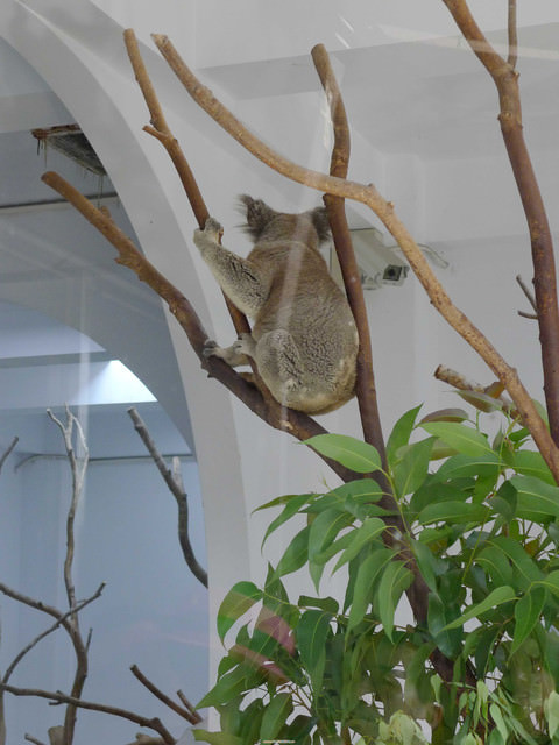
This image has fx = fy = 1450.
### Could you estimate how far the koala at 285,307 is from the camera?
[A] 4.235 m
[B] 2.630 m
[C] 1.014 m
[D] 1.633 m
A

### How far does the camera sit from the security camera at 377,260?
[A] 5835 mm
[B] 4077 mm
B

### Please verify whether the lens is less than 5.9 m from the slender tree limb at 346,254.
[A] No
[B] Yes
B

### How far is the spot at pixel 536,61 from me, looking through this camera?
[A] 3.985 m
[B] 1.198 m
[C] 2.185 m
A

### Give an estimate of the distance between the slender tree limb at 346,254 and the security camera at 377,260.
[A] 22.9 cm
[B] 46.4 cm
A

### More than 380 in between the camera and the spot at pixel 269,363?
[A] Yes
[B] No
B

